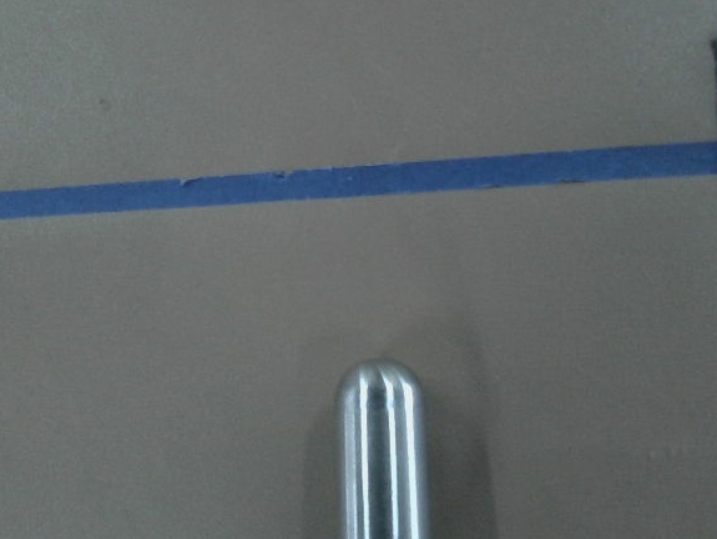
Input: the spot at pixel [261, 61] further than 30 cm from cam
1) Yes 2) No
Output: 2) No
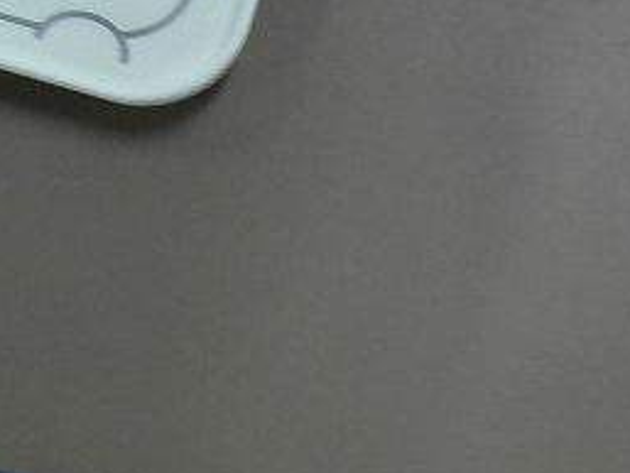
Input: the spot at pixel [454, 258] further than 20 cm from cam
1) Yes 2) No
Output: 1) Yes
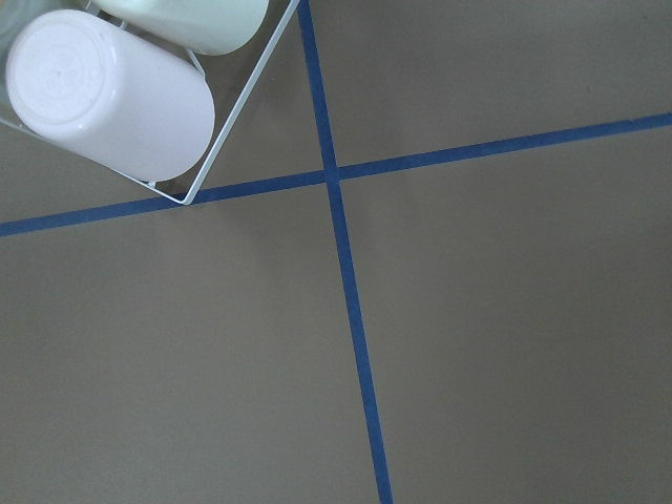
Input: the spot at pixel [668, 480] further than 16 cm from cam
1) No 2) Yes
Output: 2) Yes
